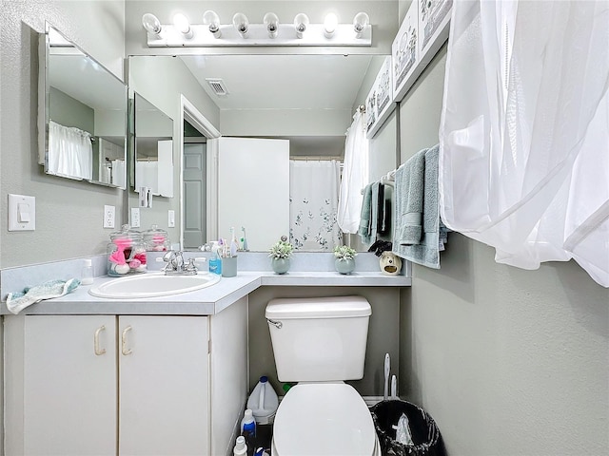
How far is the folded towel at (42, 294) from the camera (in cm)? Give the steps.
Opposite edges: (5, 305), (80, 282)
Physical size ≈ 25.6 cm
Size in pixels = √((80 − 5)² + (305 − 282)²) = 78 px
Focal length ≈ 290 px
Depth = focal length × physical size / size in pixels = 290 × 25.6 / 78 = 95.2 cm
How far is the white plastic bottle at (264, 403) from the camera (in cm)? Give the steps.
Opposite edges: (270, 383), (255, 421)
Physical size ≈ 20.5 cm
Size in pixels = √((270 − 255)² + (421 − 383)²) = 41 px
Depth = focal length × physical size / size in pixels = 290 × 20.5 / 41 = 145.0 cm
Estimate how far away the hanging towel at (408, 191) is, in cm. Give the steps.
Opposite edges: (414, 154), (409, 245)
Physical size ≈ 32.9 cm
Size in pixels = √((414 − 409)² + (245 − 154)²) = 91 px
Depth = focal length × physical size / size in pixels = 290 × 32.9 / 91 = 104.8 cm
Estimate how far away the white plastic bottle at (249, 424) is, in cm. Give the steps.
Opposite edges: (248, 408), (248, 436)
Physical size ≈ 12.3 cm
Size in pixels = 436 − 408 = 28 px
Depth = focal length × physical size / size in pixels = 290 × 12.3 / 28 = 127.4 cm
